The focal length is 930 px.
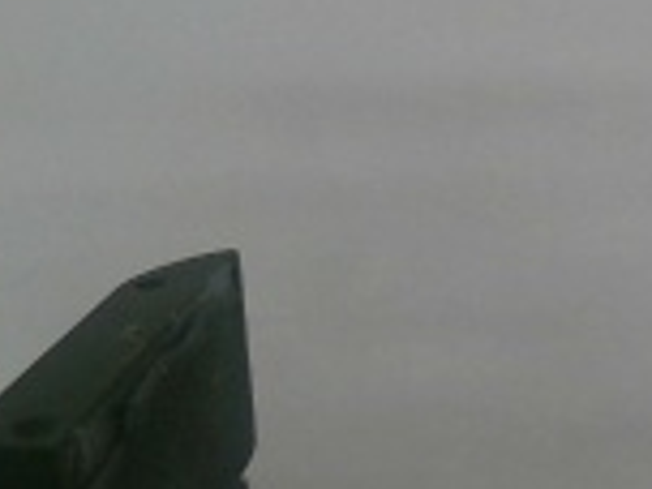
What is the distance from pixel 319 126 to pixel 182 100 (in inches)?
0.96

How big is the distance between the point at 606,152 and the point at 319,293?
0.181ft

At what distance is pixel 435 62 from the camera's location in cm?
17.0

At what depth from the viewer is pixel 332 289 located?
146 millimetres

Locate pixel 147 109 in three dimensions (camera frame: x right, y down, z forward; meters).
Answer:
(-0.029, -0.023, 0.169)

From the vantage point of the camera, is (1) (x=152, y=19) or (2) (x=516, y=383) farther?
(1) (x=152, y=19)

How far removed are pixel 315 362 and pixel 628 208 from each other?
0.06 meters

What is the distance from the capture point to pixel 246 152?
0.534 feet

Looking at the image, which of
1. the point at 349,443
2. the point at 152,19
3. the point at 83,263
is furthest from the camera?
the point at 152,19

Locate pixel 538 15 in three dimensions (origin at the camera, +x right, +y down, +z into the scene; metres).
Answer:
(0.040, -0.044, 0.175)

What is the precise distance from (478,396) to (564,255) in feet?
0.09

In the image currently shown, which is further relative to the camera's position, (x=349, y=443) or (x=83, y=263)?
(x=83, y=263)

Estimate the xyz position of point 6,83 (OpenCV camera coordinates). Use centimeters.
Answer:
(-5.4, -2.7, 17.5)

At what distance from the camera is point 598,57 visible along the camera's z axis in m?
0.17

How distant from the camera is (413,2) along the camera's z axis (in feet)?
0.59

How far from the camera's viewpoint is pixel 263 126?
0.17 meters

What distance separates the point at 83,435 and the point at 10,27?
0.13 meters

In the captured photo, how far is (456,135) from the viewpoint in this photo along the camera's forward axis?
161 mm

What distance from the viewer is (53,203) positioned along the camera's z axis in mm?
160

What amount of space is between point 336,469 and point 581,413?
3.6 centimetres

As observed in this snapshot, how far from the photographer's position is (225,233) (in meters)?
0.15

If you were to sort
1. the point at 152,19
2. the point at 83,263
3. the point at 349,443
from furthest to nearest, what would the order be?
the point at 152,19 > the point at 83,263 > the point at 349,443
